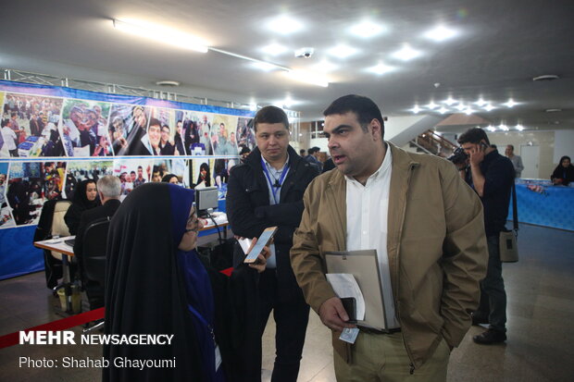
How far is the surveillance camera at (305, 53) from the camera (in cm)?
629.7
